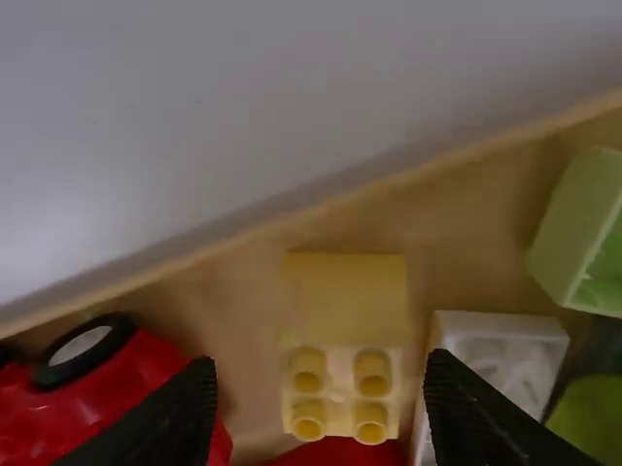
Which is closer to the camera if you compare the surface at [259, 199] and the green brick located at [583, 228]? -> green brick located at [583, 228]
